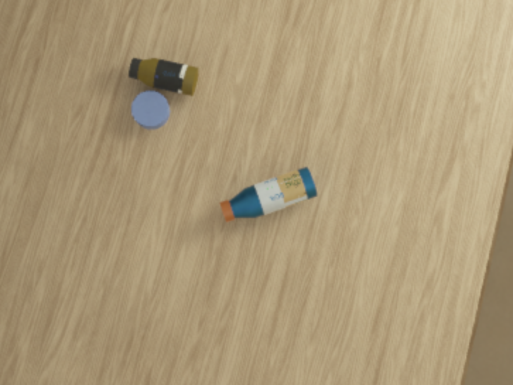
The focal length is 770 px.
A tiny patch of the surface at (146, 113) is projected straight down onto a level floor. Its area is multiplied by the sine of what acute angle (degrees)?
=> 90
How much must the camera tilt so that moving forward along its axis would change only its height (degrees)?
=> 7
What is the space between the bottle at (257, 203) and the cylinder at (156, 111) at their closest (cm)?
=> 14.3
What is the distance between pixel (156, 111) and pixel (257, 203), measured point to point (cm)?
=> 20.1
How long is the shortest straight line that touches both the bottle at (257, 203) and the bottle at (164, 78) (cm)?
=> 15.5
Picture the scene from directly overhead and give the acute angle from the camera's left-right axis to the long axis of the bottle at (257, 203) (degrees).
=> 19
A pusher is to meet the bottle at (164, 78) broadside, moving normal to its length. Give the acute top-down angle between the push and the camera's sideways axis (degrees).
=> 79
